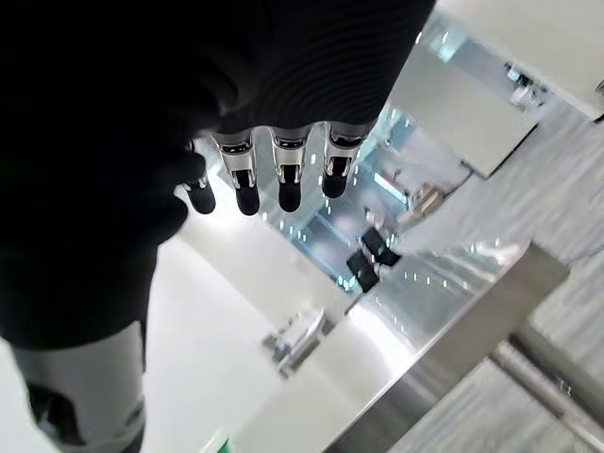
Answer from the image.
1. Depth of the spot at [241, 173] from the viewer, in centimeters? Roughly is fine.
About 16 centimeters
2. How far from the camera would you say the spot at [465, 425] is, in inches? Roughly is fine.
About 52 inches
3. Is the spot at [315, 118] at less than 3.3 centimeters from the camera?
No
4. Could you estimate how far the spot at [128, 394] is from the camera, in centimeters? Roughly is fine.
About 6 centimeters
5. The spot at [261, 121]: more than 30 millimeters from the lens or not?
Yes
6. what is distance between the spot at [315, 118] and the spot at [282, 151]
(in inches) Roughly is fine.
About 2 inches
